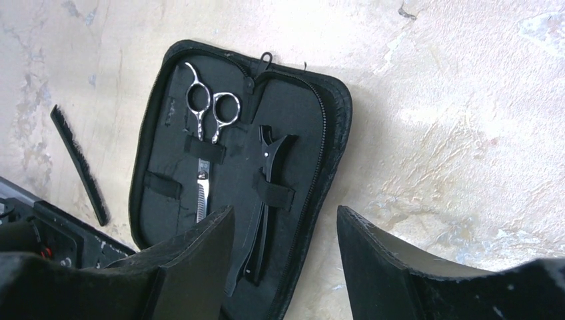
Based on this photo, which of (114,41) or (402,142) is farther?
(114,41)

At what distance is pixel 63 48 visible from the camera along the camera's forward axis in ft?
1.178

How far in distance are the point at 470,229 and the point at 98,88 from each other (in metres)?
0.388

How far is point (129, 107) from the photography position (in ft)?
1.015

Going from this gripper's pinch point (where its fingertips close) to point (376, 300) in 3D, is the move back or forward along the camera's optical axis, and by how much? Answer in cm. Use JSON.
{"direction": "back", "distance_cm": 6.7}

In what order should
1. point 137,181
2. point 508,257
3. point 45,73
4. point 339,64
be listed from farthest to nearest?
point 45,73
point 137,181
point 339,64
point 508,257

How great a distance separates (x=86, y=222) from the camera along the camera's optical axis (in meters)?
0.366

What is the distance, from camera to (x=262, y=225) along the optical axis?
0.224m

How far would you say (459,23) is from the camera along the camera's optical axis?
0.169 metres

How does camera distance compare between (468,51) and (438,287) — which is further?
(468,51)

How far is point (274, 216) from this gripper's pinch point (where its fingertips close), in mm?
74

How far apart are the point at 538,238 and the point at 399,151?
8.9cm

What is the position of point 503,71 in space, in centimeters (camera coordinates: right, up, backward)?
(12.2, 5.2, -16.2)

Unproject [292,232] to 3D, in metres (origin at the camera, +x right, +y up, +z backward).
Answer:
(0.003, -0.049, -0.209)

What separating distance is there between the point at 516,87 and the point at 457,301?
0.164 metres

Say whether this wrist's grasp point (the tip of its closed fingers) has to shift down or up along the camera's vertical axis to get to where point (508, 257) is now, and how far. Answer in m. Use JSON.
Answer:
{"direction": "down", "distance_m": 0.028}

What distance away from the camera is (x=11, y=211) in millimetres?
438

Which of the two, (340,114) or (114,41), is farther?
(114,41)

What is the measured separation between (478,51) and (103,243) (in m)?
0.413

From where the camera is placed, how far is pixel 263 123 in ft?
0.742

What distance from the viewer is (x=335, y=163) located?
0.185 m

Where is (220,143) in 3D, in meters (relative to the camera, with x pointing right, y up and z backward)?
(-0.059, 0.018, -0.250)

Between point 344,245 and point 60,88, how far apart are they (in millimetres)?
422

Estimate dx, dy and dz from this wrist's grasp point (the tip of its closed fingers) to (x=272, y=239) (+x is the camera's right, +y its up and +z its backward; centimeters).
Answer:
(-1.0, -3.1, -7.5)

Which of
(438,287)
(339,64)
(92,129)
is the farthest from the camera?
(92,129)

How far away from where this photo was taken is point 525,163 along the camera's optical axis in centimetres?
16.0

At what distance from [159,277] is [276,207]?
6.11 inches
